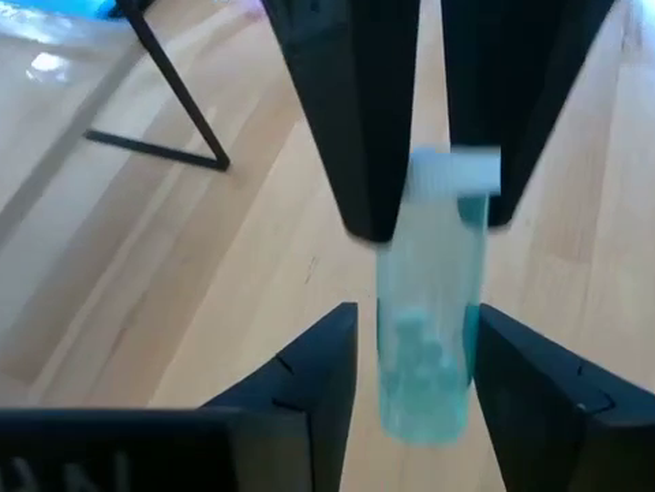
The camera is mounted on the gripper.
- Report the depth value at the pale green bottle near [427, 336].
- Measured from the camera, the pale green bottle near [427, 336] is 92 mm away.
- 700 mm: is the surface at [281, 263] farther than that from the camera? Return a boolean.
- false
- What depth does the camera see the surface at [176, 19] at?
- The camera is separated from the surface at [176, 19] by 535 mm.
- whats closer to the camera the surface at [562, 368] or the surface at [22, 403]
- Between the surface at [562, 368] and the surface at [22, 403], the one more in the foreground is the surface at [562, 368].
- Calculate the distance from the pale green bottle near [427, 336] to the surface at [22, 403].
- The surface at [22, 403] lies at a distance from the pale green bottle near [427, 336] of about 372 mm.
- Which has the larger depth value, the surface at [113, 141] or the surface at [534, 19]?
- Of the surface at [113, 141] and the surface at [534, 19], the one with the larger depth is the surface at [113, 141].
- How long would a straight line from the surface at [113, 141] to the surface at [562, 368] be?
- Straight-line distance, the surface at [113, 141] to the surface at [562, 368]: 480 mm.
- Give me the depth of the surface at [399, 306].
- Looking through the camera, the surface at [399, 306] is about 90 mm away.
